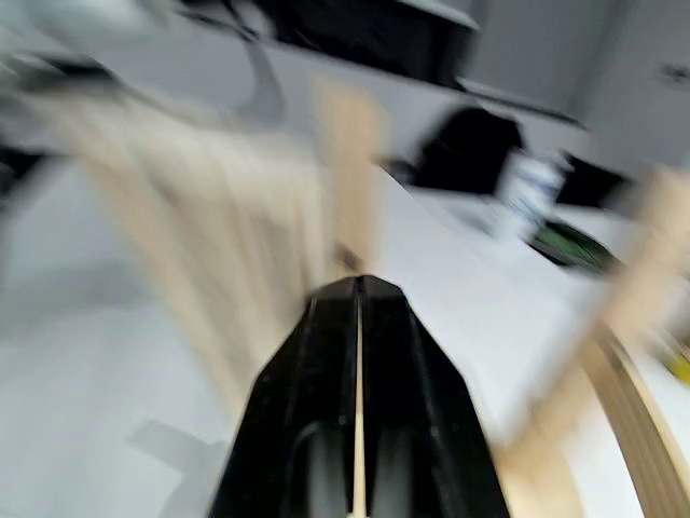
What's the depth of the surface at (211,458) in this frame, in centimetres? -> It's roughly 23.0 cm from the lens.
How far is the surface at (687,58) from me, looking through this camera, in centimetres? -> 170.5 cm from the camera.
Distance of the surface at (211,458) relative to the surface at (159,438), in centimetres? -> Looks like 4.0 cm.
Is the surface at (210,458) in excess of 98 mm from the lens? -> Yes.
